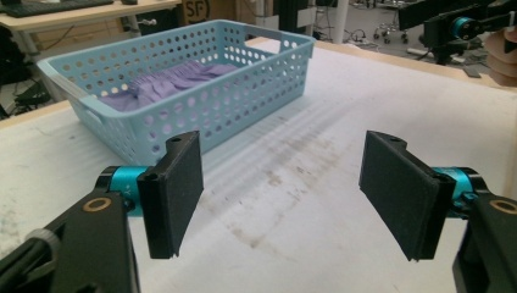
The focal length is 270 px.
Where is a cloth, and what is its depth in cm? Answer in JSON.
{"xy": [165, 86], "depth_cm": 37.7}
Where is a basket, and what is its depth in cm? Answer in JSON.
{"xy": [232, 92], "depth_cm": 28.9}
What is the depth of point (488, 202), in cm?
6.7
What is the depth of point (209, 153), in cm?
30.2
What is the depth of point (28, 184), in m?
0.264
